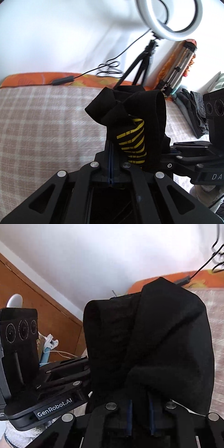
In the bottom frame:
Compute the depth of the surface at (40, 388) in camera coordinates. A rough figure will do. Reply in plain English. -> Approximately 4 inches.
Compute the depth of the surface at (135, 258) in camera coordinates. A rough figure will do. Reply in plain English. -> Approximately 15 inches.
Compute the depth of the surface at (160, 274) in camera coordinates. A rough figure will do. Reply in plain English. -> Approximately 15 inches.
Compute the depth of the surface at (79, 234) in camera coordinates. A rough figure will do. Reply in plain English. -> Approximately 16 inches.
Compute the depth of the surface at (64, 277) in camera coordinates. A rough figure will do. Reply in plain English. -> Approximately 34 inches.
